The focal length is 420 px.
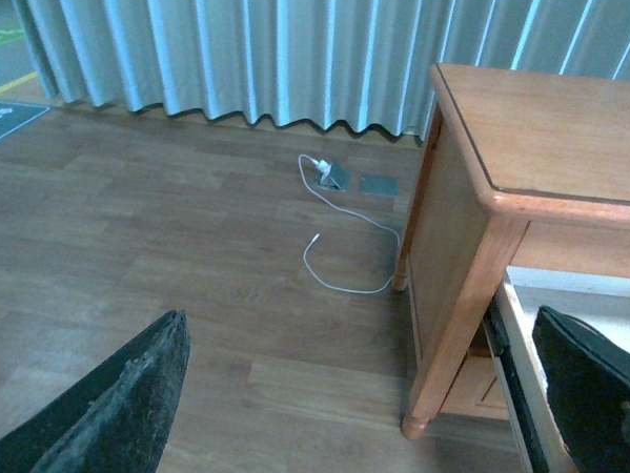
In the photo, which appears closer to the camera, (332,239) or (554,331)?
(554,331)

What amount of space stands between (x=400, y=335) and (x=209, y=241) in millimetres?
546

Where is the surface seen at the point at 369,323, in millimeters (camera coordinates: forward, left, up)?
(921, -120, -191)

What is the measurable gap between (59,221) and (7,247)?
139 mm

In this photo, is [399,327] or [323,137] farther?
[323,137]

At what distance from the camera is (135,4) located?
4.701 feet

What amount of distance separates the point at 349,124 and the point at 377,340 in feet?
3.317

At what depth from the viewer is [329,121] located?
1.636 metres

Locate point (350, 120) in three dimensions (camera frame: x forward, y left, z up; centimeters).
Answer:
(164.5, -14.0, 45.3)

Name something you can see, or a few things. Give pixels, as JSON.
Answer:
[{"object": "long white cable", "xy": [315, 239]}]

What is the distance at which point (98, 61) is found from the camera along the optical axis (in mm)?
1587

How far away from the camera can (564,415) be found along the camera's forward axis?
8.7 centimetres

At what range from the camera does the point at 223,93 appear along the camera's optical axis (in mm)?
1619

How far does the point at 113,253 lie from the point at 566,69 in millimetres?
1483

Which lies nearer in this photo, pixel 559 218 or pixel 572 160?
pixel 559 218

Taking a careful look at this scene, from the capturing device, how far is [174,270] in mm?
1015

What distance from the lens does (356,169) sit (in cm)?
146.6

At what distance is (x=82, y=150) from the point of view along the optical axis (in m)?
1.456
